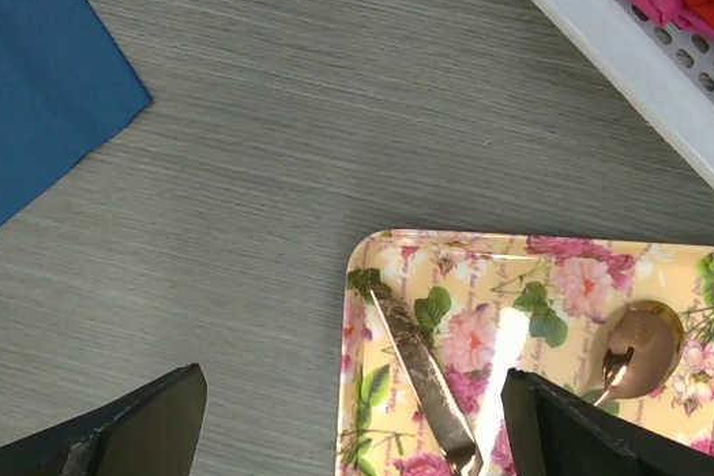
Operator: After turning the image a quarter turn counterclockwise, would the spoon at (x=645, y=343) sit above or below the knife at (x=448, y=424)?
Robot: above
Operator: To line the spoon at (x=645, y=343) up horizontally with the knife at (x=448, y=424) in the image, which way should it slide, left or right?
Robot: left
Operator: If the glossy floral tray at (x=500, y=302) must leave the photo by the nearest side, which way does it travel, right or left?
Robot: right
